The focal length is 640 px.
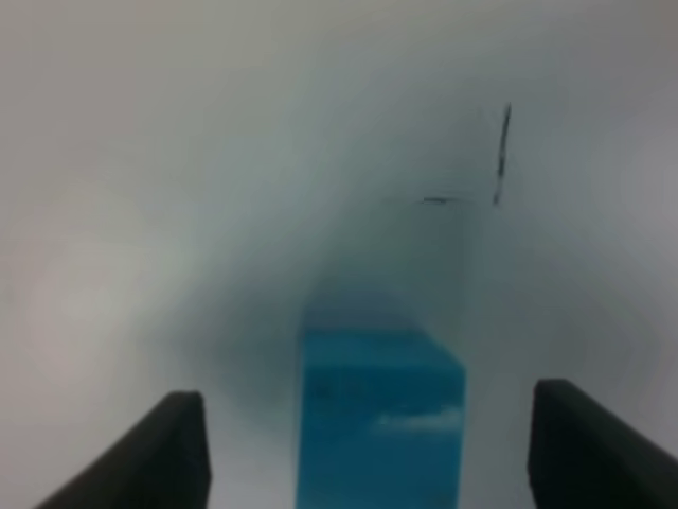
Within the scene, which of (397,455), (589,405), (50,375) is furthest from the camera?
(50,375)

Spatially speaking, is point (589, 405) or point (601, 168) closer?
point (589, 405)

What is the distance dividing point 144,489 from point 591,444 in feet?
0.215

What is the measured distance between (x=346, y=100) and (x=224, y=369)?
0.085m

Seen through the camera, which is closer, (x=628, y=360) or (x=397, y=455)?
(x=397, y=455)

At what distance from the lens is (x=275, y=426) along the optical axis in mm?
188

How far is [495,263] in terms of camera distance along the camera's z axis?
0.627ft

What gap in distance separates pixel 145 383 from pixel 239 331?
0.030m

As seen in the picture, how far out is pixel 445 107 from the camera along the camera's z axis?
18.7 cm

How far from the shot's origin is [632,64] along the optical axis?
191mm

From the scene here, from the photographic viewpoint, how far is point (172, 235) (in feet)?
0.595

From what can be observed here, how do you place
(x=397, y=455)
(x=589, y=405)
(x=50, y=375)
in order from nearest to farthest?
(x=589, y=405)
(x=397, y=455)
(x=50, y=375)

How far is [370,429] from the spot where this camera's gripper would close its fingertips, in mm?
32

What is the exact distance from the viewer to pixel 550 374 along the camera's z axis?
7.66 inches

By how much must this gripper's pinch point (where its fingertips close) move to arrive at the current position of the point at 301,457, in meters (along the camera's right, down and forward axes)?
(-0.013, 0.016, 0.030)

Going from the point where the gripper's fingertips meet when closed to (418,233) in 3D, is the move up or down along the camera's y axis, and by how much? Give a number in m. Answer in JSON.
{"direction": "up", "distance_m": 0.038}

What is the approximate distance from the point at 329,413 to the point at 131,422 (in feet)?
0.221

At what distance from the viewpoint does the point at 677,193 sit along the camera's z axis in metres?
0.195

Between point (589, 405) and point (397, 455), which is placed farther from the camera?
point (397, 455)

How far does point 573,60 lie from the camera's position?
0.622 ft

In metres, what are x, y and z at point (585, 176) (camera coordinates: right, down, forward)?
(0.074, -0.024, 0.192)

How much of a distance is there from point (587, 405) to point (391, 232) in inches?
3.64

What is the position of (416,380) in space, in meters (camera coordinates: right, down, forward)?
(0.019, 0.029, 0.151)

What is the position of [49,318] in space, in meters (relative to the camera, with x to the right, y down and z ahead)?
(-0.080, 0.017, 0.180)

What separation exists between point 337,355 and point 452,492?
0.139 ft

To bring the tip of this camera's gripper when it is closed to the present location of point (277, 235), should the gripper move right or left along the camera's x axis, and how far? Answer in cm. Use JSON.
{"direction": "left", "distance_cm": 2.2}

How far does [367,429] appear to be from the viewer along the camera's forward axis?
150 millimetres
